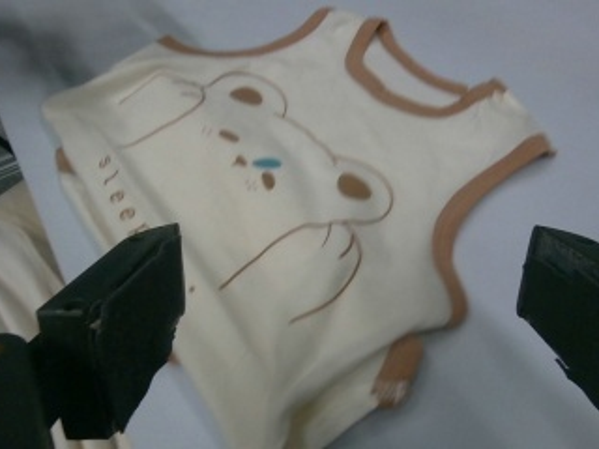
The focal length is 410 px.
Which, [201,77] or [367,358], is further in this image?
[201,77]

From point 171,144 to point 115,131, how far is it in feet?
0.137

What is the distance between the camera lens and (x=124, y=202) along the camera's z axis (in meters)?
0.221

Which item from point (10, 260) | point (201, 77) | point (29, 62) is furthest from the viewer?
point (29, 62)

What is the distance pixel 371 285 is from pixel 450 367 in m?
0.048

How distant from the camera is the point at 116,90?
0.276 meters

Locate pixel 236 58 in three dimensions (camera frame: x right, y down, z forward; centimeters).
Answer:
(-4.8, -12.7, 31.1)

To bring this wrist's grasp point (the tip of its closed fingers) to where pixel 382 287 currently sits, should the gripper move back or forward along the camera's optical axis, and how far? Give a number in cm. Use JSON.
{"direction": "forward", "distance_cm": 7.3}

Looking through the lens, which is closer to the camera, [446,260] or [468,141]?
[446,260]

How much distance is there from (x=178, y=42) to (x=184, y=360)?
0.244 meters

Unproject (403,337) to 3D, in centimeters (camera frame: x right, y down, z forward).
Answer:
(4.3, 4.7, 16.7)

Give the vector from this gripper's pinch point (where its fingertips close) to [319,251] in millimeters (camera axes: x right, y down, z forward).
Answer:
(-2, 7, 87)

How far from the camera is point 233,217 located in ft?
0.723

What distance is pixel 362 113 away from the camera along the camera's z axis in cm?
26.8

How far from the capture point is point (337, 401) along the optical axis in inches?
6.22

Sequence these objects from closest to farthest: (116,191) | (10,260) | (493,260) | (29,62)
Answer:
1. (493,260)
2. (116,191)
3. (10,260)
4. (29,62)

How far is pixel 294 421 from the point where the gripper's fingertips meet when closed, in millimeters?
84

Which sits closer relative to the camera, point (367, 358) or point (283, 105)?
point (367, 358)

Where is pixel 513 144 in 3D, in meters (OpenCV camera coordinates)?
(0.130, -0.048, 0.242)

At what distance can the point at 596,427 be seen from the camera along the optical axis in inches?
6.05

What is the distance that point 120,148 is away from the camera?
0.818ft

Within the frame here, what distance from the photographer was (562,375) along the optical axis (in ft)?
0.542

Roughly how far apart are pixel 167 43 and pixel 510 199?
0.858ft

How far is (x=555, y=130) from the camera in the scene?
0.823 feet

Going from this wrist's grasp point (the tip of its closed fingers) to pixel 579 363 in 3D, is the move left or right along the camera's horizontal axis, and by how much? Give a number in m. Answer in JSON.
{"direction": "right", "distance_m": 0.041}

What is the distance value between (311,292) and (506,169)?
0.451ft
